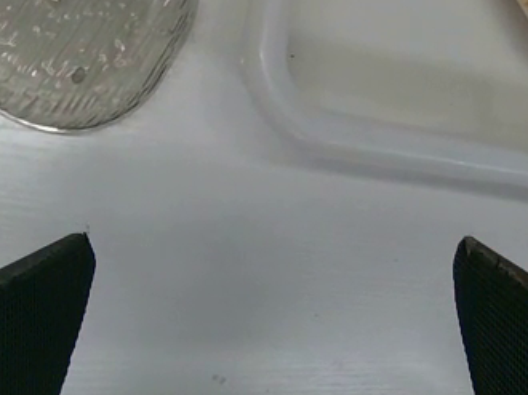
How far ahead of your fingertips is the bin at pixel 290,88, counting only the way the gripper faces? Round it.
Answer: about 11 cm
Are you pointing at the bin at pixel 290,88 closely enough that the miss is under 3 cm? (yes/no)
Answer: no
